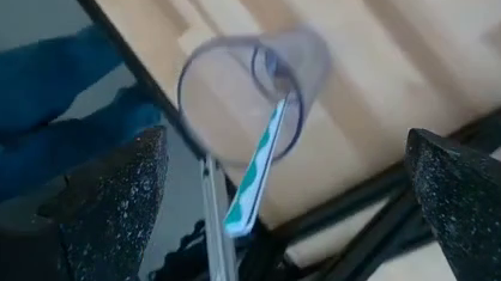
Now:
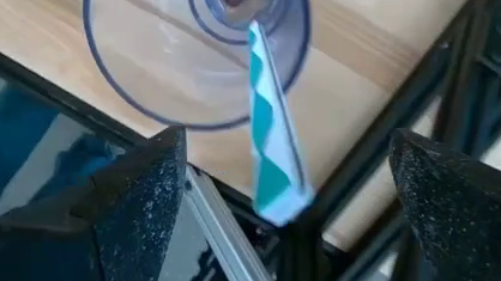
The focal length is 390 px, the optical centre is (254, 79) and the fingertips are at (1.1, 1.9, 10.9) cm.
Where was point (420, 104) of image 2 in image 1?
[378, 195]
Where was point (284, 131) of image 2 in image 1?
[256, 188]
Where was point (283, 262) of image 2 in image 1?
[249, 256]
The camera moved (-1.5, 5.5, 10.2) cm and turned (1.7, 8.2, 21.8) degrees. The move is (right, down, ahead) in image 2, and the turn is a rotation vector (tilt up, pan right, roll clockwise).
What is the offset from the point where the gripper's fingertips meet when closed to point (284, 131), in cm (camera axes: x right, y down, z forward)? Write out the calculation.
Match in image 1: (256, 188)
Lens distortion: small
Without the rotation = (256, 188) rotated by (-1.7, -8.2, -21.8) degrees = (244, 202)
Disparity in y = 202 − 131 = 71 px
Pixels from centre = 202 − 79 = 123 px
Depth = (focal length × move down − pixels from centre × move ahead) / disparity = (390 × 5.5 − 123 × 10.2) / 71 = (2145 − 1254.6) / 71 = 890.4 / 71 = 12.5 cm
Right of the camera = (x − centre x) × depth / focal length = (284 − 254) × 12.5 / 390 = 1.0 cm
Down from the camera = (y − centre y) × depth / focal length = (131 − 79) × 12.5 / 390 = 1.7 cm
From the fingertips = (right, down, depth) − fingertips = (1.0, 1.7, 12.5) − (1.1, 1.9, 10.9) = (-0.1, -0.2, 1.6) cm
Between the fingers? no
